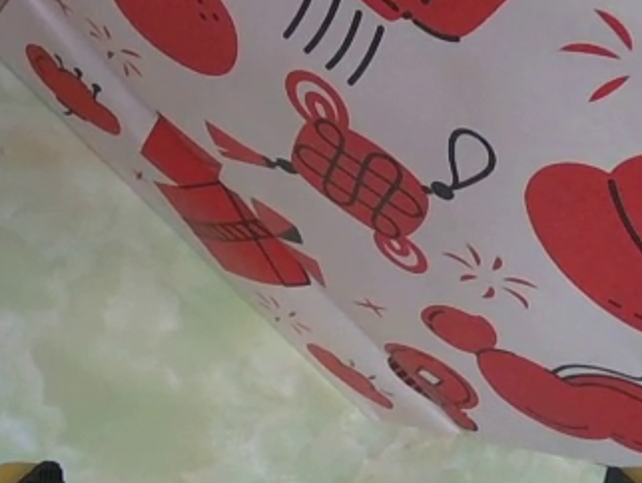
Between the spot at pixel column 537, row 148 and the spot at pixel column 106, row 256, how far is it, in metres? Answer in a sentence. The spot at pixel column 106, row 256 and the spot at pixel column 537, row 148 are 0.176 meters apart.
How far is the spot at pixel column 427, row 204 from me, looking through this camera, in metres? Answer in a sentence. The camera sees the spot at pixel column 427, row 204 at a depth of 0.176 meters.
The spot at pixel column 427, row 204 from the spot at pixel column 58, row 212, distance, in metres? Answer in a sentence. The 3D distance between the spot at pixel column 427, row 204 and the spot at pixel column 58, row 212 comes to 0.144 meters.
